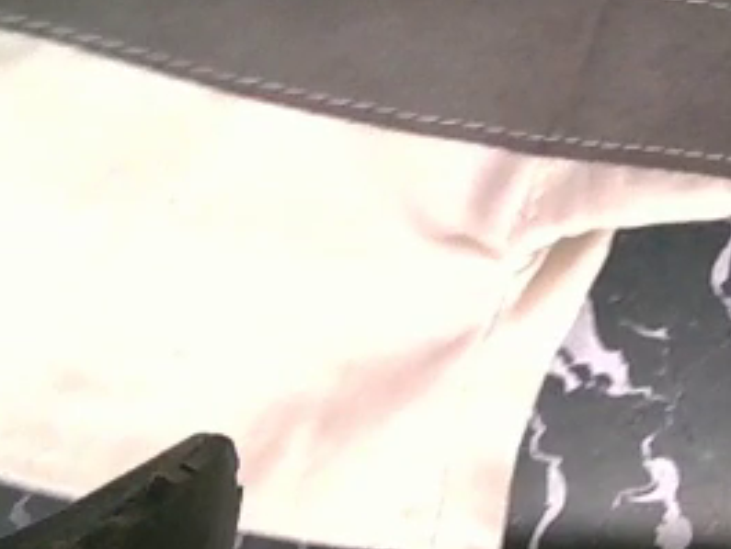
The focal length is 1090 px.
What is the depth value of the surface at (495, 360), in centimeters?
Approximately 23.4 cm.
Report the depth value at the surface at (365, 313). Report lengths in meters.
The surface at (365, 313) sits about 0.226 m away.
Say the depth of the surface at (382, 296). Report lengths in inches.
The camera is 8.9 in from the surface at (382, 296).
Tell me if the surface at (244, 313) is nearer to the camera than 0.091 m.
No.
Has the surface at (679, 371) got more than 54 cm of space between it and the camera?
No.
